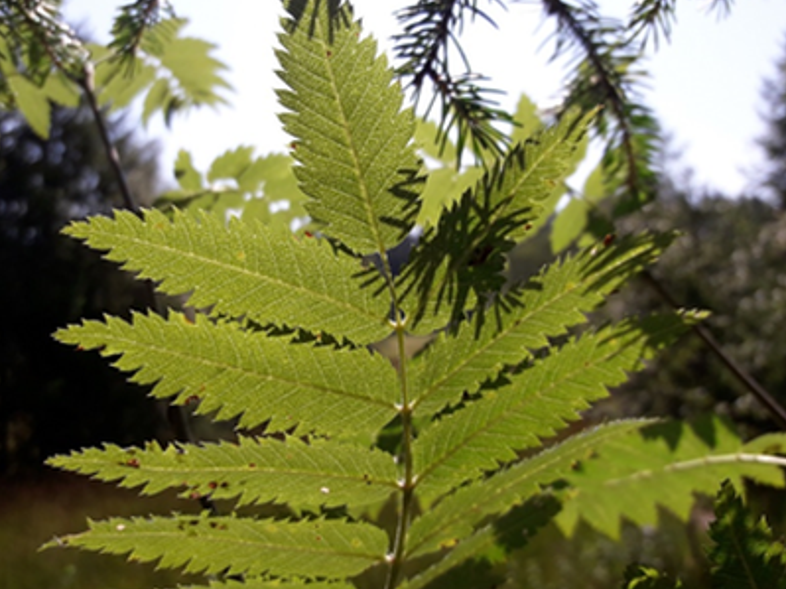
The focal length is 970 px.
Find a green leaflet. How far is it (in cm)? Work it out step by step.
Pixel: (247, 471)
Edge pixels: (50, 463), (393, 479)
Size in the image = sqrt((393 - 50)^2 + (479 - 463)^2) = 343 px
Physical size ≈ 4.9 cm
Distance from the camera = focal length * physical size / size in the image = 970 * 4.9 / 343 = 13.9 cm
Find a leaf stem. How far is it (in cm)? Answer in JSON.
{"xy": [404, 477], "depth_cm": 14.8}
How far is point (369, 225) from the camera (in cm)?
13.3
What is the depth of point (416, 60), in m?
0.187
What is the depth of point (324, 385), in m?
0.138
